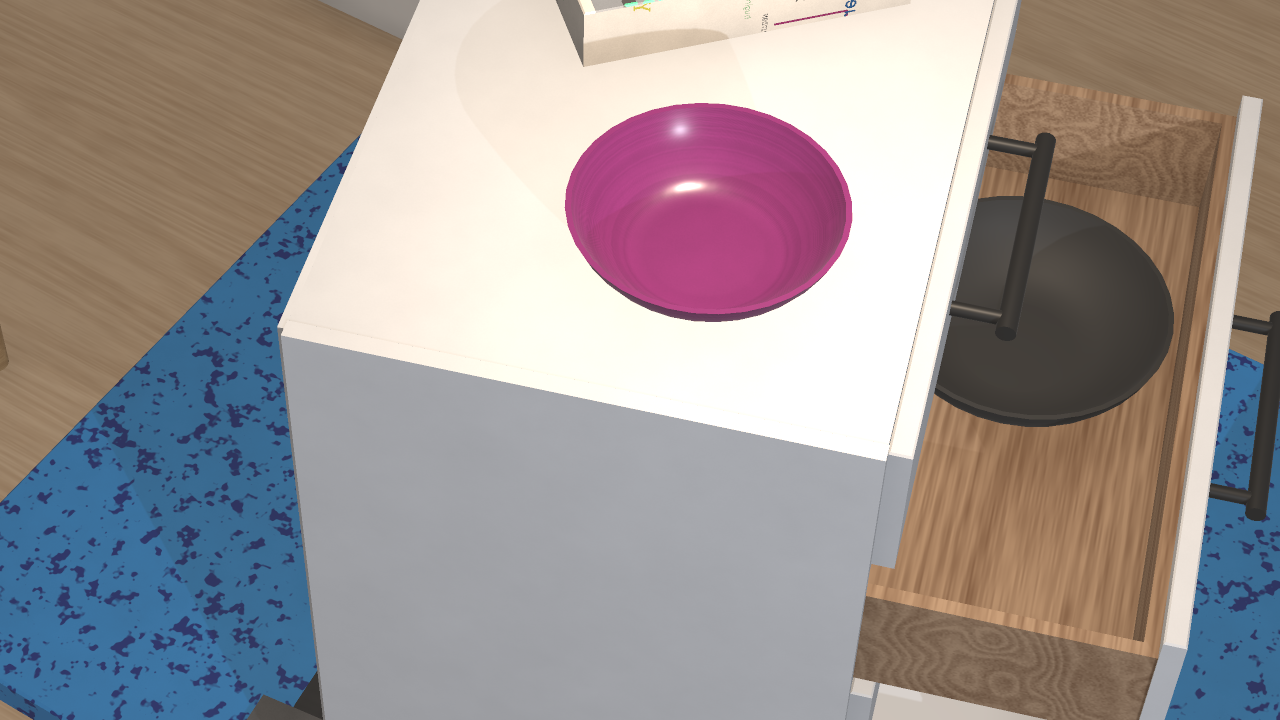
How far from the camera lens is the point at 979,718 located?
164.5 cm

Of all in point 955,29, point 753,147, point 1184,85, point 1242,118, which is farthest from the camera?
point 1184,85

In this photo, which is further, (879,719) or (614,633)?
(879,719)

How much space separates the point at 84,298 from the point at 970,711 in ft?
5.34

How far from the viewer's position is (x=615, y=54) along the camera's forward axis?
4.629ft

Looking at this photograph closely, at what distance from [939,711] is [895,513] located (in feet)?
1.24

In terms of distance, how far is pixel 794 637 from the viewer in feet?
4.51

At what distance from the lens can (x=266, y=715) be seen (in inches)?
69.44

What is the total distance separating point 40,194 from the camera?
122.98 inches

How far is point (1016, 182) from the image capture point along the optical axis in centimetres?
164.8

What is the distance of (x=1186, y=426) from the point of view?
143.8 cm

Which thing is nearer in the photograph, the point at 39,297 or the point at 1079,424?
the point at 1079,424

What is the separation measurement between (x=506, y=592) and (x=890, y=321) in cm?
25.7

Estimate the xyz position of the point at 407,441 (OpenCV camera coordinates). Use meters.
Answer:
(-0.114, 0.040, 1.329)

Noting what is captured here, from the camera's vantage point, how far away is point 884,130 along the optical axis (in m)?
1.39

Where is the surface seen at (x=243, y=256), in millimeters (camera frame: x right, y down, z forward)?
(-296, -77, 2023)

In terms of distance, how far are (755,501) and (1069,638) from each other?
7.14 inches
